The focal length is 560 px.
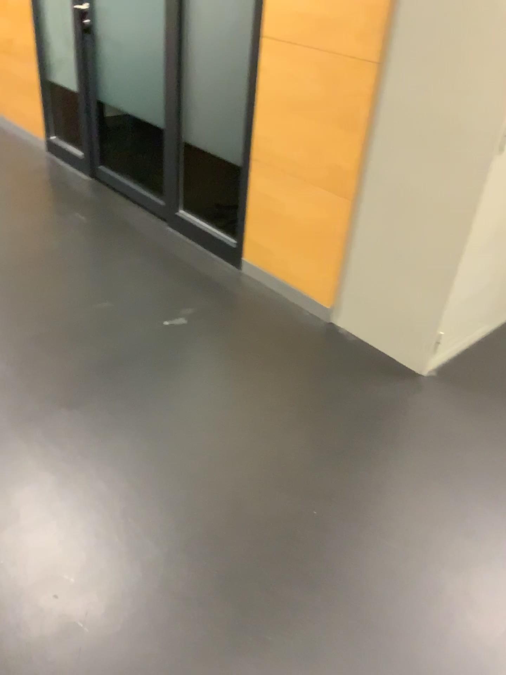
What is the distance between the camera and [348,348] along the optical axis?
2.41 m

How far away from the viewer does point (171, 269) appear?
2863mm

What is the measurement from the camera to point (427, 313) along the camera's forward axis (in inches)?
86.4

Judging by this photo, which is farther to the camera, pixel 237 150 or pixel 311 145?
pixel 237 150

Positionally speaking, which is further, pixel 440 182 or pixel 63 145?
pixel 63 145

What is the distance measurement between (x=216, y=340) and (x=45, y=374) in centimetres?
69

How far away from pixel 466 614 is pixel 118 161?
3509 mm

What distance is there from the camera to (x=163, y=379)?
212cm

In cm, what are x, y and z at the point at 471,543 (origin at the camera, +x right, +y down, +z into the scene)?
(64, 62, 164)

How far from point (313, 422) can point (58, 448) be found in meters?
0.86

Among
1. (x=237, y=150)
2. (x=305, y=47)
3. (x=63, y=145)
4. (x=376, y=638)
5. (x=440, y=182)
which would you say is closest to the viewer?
(x=376, y=638)

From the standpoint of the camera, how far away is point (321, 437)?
6.37 ft

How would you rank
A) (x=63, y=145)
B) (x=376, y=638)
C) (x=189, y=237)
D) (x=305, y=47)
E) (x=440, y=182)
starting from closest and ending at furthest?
(x=376, y=638) < (x=440, y=182) < (x=305, y=47) < (x=189, y=237) < (x=63, y=145)

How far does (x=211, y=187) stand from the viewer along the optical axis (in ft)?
12.0

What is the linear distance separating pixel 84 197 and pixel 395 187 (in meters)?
2.13

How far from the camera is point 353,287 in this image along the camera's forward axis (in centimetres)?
244

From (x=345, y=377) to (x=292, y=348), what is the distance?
0.27 m

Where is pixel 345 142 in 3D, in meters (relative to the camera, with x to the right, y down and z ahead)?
(0.36, -0.73, 2.20)

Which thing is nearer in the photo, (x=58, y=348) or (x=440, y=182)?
(x=440, y=182)

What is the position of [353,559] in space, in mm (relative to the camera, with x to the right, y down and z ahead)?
(279, 631, 1557)

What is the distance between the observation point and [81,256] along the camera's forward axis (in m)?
2.89

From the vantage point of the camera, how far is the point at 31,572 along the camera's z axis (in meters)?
1.44

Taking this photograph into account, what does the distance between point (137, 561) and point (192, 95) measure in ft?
7.46
